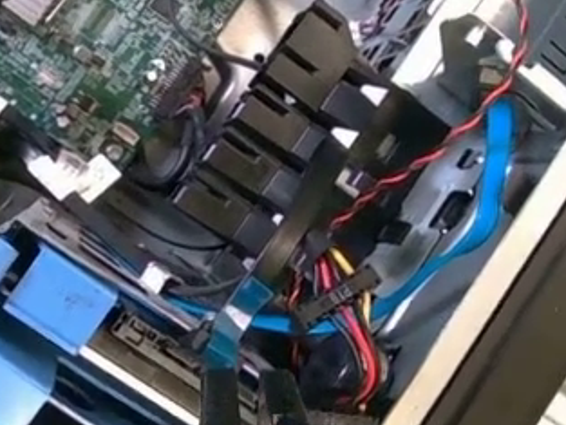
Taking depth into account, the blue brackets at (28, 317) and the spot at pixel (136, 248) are three inches apart.
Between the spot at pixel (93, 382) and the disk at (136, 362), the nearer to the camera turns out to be the disk at (136, 362).
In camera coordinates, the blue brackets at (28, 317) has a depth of eight inches.
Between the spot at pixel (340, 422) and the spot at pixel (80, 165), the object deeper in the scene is the spot at pixel (80, 165).
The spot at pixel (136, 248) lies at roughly eleven inches from the camera.
